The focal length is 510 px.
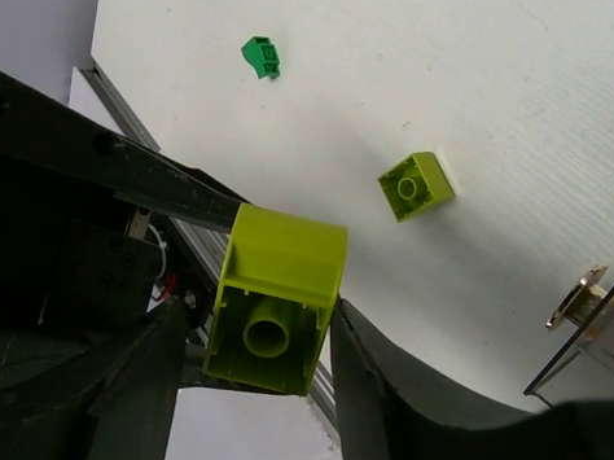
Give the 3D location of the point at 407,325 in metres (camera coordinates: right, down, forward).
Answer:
(0.070, 0.067, 0.356)

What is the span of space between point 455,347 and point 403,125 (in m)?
0.148

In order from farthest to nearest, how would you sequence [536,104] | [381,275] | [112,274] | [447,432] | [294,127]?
1. [294,127]
2. [381,275]
3. [536,104]
4. [112,274]
5. [447,432]

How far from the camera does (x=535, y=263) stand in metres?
0.286

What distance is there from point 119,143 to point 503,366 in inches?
10.15

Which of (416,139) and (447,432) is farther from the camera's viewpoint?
(416,139)

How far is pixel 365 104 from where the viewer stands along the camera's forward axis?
13.82 inches

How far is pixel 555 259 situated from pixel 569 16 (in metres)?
0.122

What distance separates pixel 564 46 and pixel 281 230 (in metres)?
0.201

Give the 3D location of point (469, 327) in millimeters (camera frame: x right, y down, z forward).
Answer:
(102, 61, 321)

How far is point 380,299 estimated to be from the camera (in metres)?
0.370

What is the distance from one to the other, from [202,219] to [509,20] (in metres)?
0.208

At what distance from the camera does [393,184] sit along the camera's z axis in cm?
32.6

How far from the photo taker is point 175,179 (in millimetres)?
162

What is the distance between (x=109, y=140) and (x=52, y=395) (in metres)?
0.102

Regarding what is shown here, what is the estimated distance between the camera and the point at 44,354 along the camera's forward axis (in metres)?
0.147

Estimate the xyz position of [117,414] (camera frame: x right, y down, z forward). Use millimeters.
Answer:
(-32, 31, 82)

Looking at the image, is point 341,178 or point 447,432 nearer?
point 447,432

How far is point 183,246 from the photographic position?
54.5cm

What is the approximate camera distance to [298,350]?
15.0 cm

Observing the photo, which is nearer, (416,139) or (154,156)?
(154,156)

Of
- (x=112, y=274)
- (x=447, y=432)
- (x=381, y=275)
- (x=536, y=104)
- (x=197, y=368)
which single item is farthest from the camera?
(x=381, y=275)

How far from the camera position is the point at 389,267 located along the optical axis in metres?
0.359
